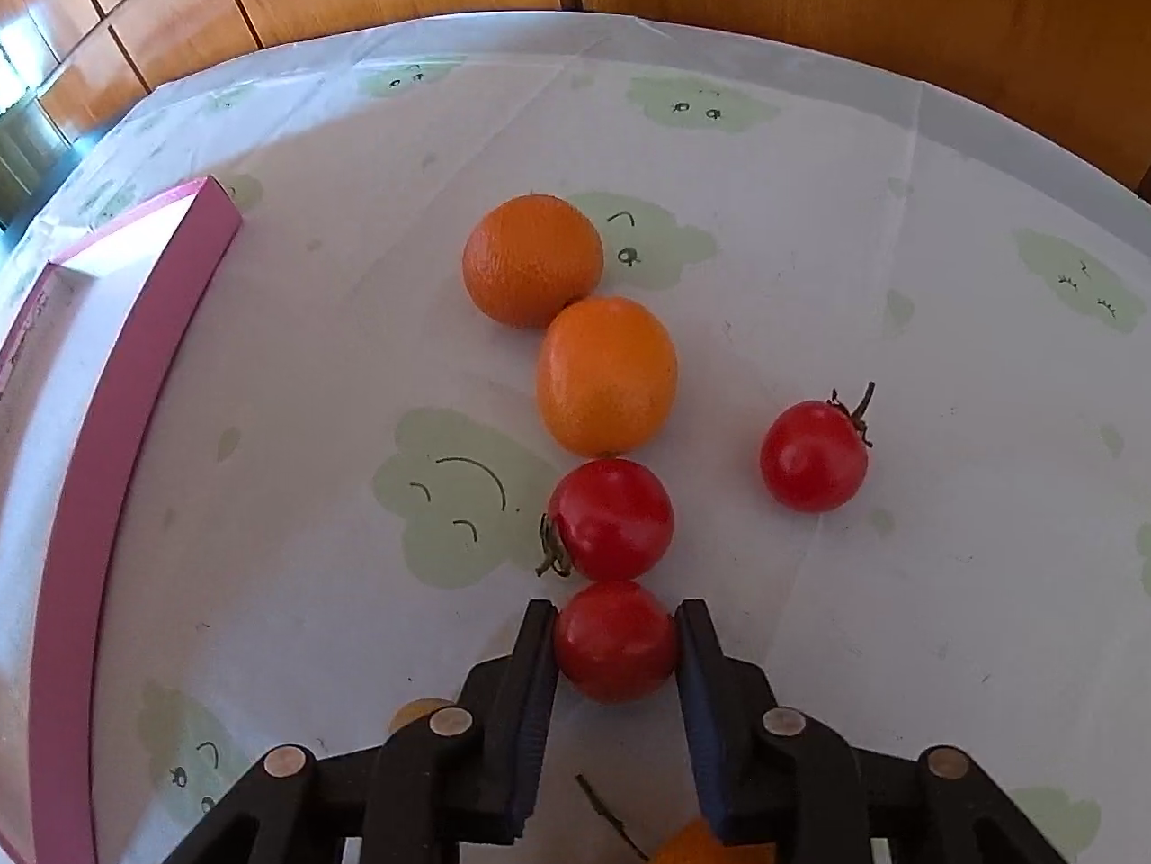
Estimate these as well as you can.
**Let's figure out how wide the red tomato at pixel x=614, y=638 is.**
roughly 25 mm

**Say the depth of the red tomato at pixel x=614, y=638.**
roughly 104 mm

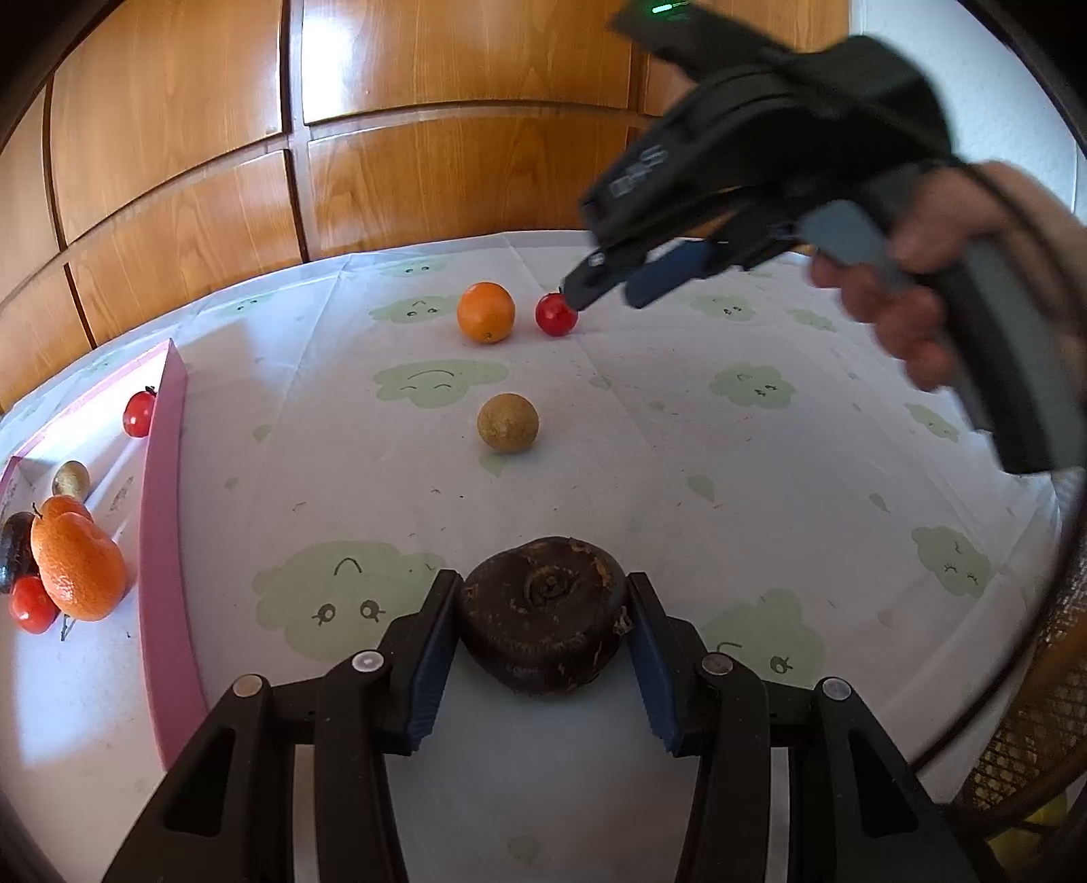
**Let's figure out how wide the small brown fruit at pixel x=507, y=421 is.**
roughly 24 mm

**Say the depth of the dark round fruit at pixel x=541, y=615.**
roughly 97 mm

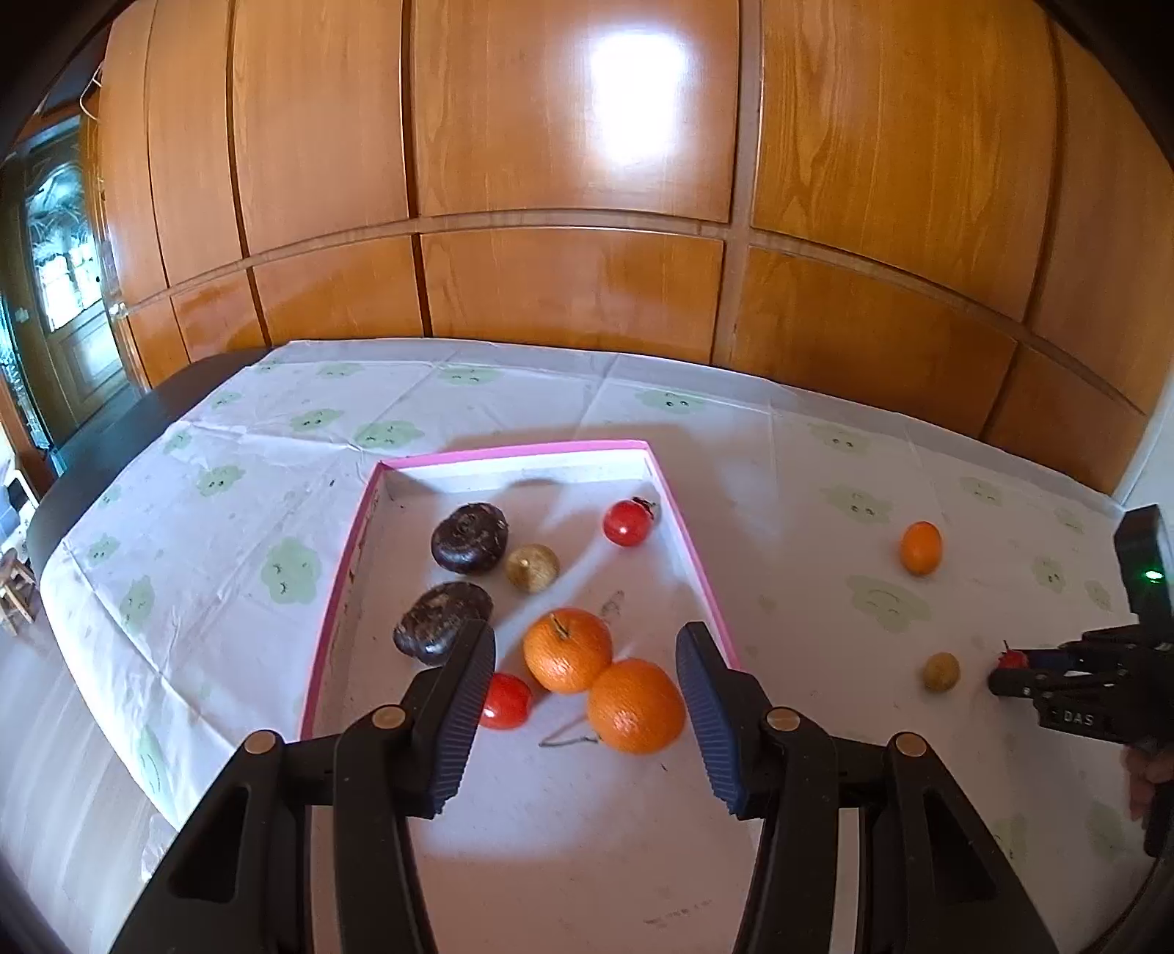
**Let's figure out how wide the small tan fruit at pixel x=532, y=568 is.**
roughly 27 mm

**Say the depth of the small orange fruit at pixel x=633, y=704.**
roughly 160 mm

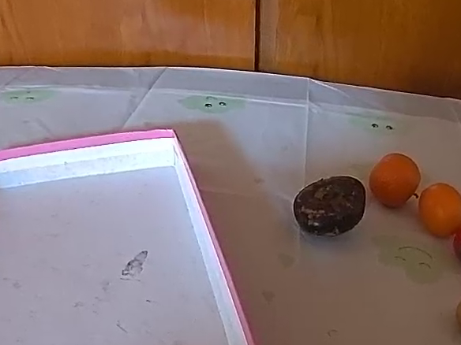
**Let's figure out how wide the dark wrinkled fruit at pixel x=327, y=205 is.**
roughly 48 mm

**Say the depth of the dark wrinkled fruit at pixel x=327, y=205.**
roughly 303 mm

